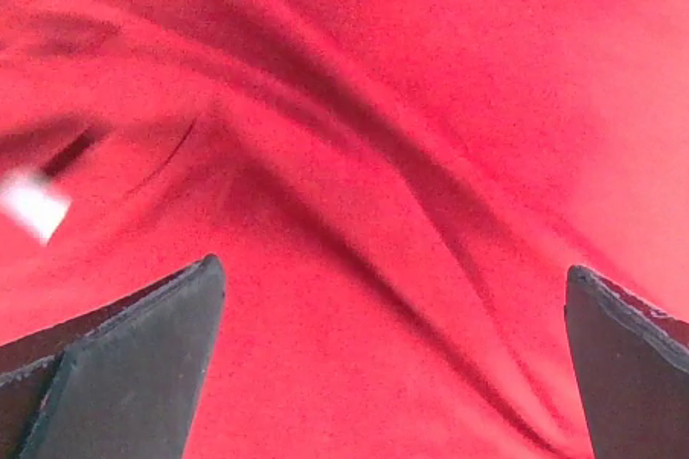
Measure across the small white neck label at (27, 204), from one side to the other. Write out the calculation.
Real size: about 1.7 cm
Edge pixels: (15, 221), (47, 179)
Apparent size = sqrt((47 - 15)^2 + (221 - 179)^2) = 53 px
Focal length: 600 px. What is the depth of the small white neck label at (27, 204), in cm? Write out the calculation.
Depth = focal length * real size / apparent size = 600 * 1.7 / 53 = 19.2 cm
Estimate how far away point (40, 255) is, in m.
0.18
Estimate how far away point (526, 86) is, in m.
0.21
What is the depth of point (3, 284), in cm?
18.5
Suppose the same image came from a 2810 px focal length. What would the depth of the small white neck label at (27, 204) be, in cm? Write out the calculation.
Depth = focal length * real size / apparent size = 2810 * 1.7 / 53 = 90.1 cm
